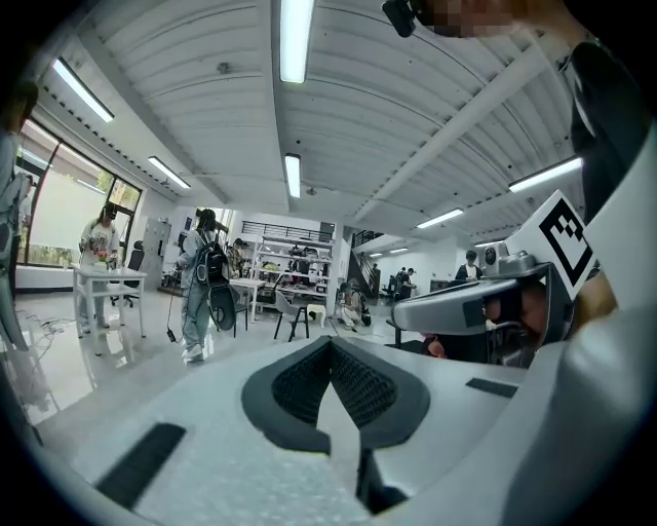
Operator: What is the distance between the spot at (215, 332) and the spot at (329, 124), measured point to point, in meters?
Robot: 3.270 meters
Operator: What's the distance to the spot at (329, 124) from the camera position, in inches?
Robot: 61.0 inches
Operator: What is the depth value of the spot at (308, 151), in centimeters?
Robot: 207.1 centimeters
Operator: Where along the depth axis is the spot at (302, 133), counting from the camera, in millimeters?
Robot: 1706 millimeters
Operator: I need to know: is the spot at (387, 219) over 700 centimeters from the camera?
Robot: no
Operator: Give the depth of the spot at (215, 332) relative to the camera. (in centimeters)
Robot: 193.0 centimeters
